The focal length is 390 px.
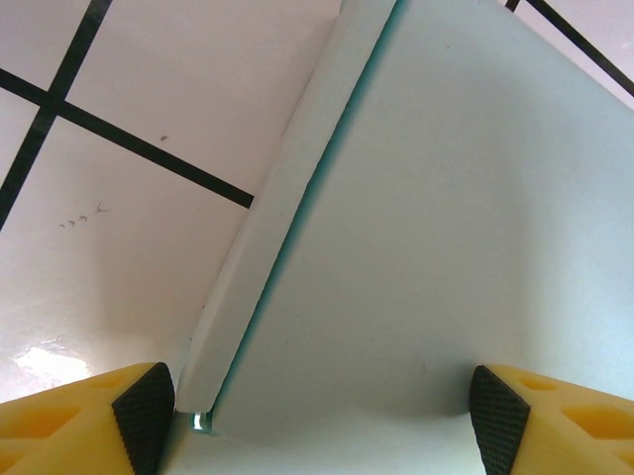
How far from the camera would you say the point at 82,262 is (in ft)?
0.336

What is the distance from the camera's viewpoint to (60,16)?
0.303ft

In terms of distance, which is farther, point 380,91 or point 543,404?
point 380,91

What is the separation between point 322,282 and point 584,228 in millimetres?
95

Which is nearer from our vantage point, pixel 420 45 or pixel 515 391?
pixel 515 391

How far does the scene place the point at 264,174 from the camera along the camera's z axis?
4.38 inches

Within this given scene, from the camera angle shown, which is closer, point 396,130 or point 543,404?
point 543,404

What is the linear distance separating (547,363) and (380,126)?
87 millimetres

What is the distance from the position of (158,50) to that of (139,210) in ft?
0.135

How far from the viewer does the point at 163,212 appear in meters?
0.106

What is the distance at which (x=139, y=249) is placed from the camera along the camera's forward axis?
0.106m

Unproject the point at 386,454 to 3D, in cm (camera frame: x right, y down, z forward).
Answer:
(1.8, 5.3, 9.6)

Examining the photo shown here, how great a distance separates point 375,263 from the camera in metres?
0.100

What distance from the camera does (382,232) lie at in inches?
3.99

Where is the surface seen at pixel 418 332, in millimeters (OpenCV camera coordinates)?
(27, 24, 102)

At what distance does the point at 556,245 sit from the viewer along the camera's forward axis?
0.124 meters

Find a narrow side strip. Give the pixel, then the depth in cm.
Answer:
(288, 198), 9.3 cm

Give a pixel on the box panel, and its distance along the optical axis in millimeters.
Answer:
[446, 219], 108 millimeters

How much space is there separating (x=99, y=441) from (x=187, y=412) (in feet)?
0.063
